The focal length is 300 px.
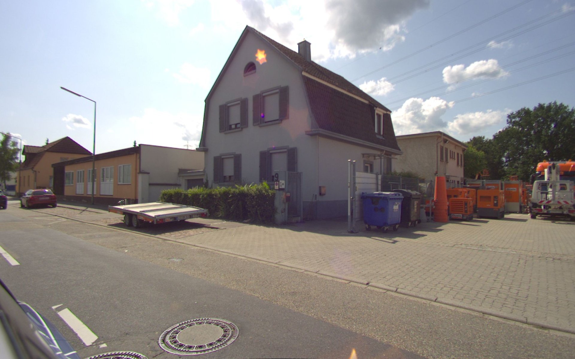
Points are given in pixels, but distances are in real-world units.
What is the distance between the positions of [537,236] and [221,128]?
16210mm

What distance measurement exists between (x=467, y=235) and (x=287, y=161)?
27.3 ft

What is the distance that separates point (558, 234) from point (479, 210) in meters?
4.25

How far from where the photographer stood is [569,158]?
70.6 metres

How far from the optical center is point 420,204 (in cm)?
1192

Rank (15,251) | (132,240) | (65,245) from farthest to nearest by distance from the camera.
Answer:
(132,240) > (65,245) > (15,251)

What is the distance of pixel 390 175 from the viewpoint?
68.2 feet

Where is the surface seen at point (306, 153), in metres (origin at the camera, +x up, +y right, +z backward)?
(1.17, 1.12, -14.25)

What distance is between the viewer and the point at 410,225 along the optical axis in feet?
37.0

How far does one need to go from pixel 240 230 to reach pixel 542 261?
31.0 ft

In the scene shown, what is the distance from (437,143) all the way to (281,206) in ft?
72.5

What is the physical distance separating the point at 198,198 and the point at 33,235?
753cm

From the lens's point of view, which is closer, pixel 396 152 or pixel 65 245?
pixel 65 245

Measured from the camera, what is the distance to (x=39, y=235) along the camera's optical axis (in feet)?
40.6

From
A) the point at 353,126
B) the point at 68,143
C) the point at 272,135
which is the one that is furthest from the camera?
the point at 68,143

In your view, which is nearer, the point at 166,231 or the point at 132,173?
the point at 166,231

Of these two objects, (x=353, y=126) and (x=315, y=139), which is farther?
(x=353, y=126)

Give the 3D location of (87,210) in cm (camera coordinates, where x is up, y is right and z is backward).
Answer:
(-267, -1689, -2585)

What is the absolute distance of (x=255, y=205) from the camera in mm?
12136

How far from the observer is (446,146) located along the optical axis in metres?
29.3

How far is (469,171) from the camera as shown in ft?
127

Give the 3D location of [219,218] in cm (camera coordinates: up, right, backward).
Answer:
(-179, -288, -1366)

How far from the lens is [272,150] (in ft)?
51.5
